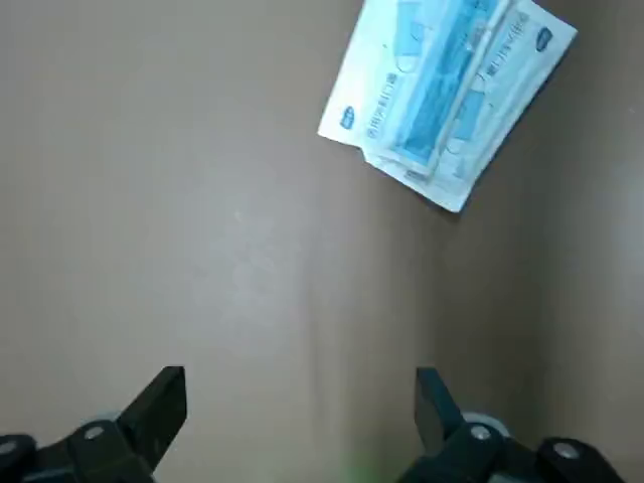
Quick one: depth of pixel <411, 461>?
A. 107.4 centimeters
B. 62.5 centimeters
B
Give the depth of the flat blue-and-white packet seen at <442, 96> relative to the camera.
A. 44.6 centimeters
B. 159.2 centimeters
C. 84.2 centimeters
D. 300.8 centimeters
A
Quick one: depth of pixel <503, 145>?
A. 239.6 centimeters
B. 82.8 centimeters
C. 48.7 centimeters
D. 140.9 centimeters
C
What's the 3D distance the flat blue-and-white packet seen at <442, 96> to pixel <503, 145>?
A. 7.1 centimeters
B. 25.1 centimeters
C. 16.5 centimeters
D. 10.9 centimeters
D
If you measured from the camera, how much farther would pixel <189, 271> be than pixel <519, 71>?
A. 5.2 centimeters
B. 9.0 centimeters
B
